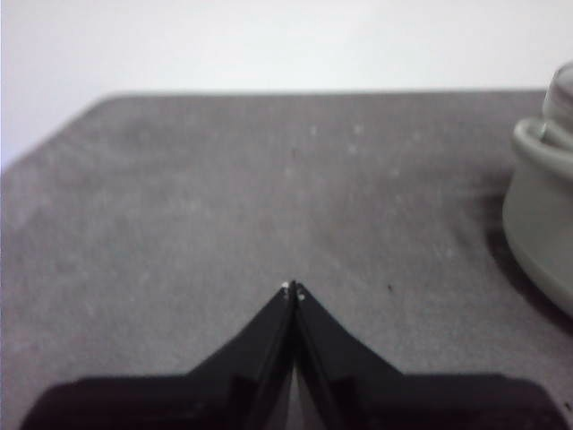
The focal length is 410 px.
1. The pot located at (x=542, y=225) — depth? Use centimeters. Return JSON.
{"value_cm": 26.0}
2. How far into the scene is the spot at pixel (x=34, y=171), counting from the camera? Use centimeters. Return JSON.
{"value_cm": 45.7}
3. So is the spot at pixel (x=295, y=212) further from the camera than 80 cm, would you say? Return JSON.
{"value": false}
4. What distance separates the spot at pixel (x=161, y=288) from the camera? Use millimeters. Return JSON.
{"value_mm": 300}
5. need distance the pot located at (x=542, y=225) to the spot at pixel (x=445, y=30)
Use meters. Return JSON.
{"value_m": 0.531}
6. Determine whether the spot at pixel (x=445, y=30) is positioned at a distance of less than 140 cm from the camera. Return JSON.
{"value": true}
